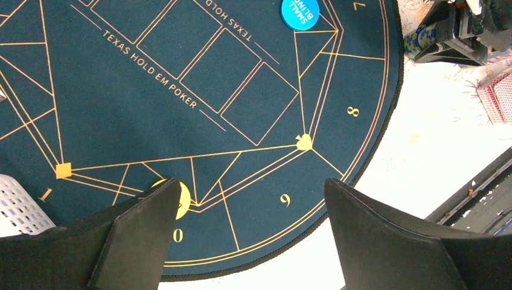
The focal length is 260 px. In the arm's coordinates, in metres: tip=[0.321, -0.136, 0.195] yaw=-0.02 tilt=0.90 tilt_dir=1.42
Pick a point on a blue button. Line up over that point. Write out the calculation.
Blue button: at (297, 22)
Where the gripper would land: (231, 164)
Offset right in the picture: about 0.082 m
Offset up in the picture: about 0.181 m
Picture right, in the arm's axes = (cos(yaw), sin(yaw)) = (cos(-0.02), sin(-0.02)) = (1.000, -0.020)
Picture up, in the arm's axes = (-sin(yaw), cos(yaw)) = (0.020, 1.000)
Move = offset right * picture right + offset up * picture up = 0.082 * (1.000, -0.020) + 0.181 * (0.020, 1.000) = (0.086, 0.179) m
New position = tip + move = (0.321, -0.136) + (0.086, 0.179) = (0.407, 0.043) m
Distance to move = sqrt(0.086^2 + 0.179^2) = 0.199 m
Lined up to begin with (within 0.02 m)? 0.199 >= 0.02, so no
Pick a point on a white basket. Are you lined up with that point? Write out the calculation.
White basket: at (23, 219)
Where the gripper would land: (231, 164)
Offset right in the picture: about -0.194 m
Offset up in the picture: about -0.046 m
Picture right, in the arm's axes = (cos(yaw), sin(yaw)) = (cos(-0.02), sin(-0.02)) = (1.000, -0.020)
Picture up, in the arm's axes = (-sin(yaw), cos(yaw)) = (0.020, 1.000)
Move = offset right * picture right + offset up * picture up = -0.194 * (1.000, -0.020) + (-0.046) * (0.020, 1.000) = (-0.195, -0.042) m
New position = tip + move = (0.321, -0.136) + (-0.195, -0.042) = (0.126, -0.178) m
Distance to move = sqrt((-0.195)^2 + (-0.042)^2) = 0.199 m
Lined up (within 0.02 m)? 0.199 >= 0.02, so no
